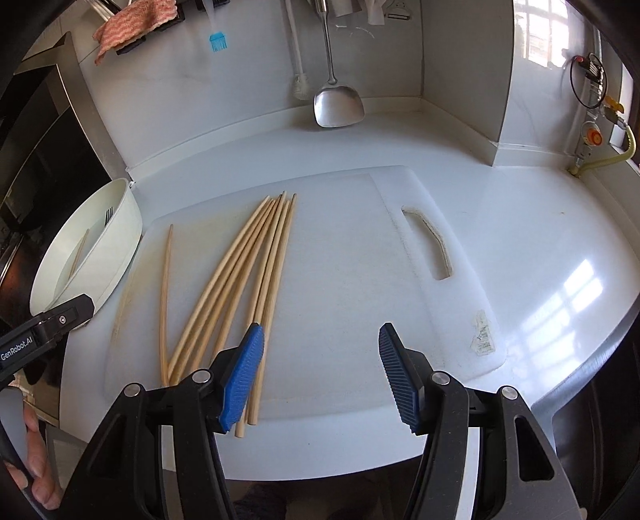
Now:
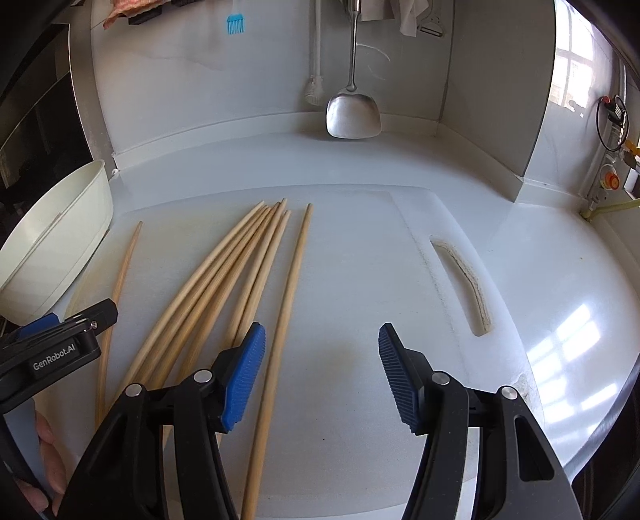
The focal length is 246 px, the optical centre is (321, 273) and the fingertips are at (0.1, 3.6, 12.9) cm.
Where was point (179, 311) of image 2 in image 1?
[209, 300]
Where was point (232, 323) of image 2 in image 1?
[250, 309]
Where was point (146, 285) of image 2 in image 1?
[186, 277]
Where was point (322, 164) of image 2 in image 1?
[314, 155]
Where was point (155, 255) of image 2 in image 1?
[190, 250]
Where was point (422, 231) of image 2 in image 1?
[395, 203]
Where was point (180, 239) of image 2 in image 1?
[207, 235]
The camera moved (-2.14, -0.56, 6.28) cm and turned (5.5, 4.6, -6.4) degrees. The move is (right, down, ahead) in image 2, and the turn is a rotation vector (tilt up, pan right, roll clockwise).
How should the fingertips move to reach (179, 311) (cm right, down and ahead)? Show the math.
Same point in image 1: (209, 300)
Lens distortion: too large to triangulate
Estimated depth ~ 14.1 cm
Right of the camera ~ -9.3 cm
Down from the camera ~ 2.5 cm
Offset = (right, down, depth) - fingertips = (-9.3, 2.5, 14.1) - (0.1, 3.6, 12.9) = (-9.4, -1.1, 1.2) cm
Between the fingers? no
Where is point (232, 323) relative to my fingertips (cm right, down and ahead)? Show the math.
Same point in image 1: (250, 309)
Lens distortion: too large to triangulate
Estimated depth ~ 13.6 cm
Right of the camera ~ -5.2 cm
Down from the camera ~ 3.0 cm
Offset = (right, down, depth) - fingertips = (-5.2, 3.0, 13.6) - (0.1, 3.6, 12.9) = (-5.3, -0.6, 0.7) cm
Between the fingers? no
